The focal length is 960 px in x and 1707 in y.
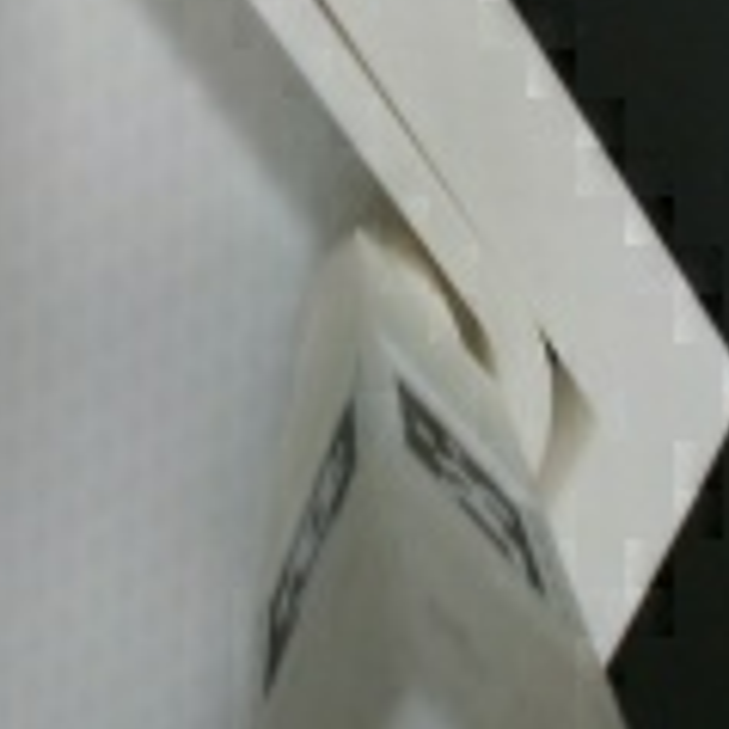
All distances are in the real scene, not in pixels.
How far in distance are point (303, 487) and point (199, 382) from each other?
0.236 feet

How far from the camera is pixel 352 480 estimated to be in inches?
4.15

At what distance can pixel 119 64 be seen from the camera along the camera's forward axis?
0.623 ft

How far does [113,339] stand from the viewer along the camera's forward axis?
0.197 meters

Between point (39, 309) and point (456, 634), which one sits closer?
point (456, 634)

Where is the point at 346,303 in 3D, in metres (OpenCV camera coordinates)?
(-0.003, -0.006, 0.155)

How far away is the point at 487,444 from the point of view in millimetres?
138

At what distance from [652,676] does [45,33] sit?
0.148 metres

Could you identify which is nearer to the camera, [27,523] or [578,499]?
[578,499]

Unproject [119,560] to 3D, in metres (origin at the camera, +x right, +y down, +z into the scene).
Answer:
(-0.051, 0.023, 0.203)

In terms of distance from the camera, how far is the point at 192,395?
0.199 metres

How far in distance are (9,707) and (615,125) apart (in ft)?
0.471

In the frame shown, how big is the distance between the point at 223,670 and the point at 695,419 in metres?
0.101

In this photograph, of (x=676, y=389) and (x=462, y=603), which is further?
(x=676, y=389)

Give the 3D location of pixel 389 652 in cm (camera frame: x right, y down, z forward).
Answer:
(0.2, 1.2, 7.2)

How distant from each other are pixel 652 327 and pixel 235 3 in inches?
3.40

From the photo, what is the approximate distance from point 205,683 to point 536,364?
82 millimetres

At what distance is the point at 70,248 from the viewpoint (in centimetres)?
19.4

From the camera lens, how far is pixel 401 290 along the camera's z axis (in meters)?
0.167

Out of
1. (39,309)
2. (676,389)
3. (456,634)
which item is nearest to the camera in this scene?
(456,634)

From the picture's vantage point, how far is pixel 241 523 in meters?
0.203

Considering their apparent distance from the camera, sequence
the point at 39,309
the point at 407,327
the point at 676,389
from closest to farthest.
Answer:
the point at 407,327 < the point at 676,389 < the point at 39,309

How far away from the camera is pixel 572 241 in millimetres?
170
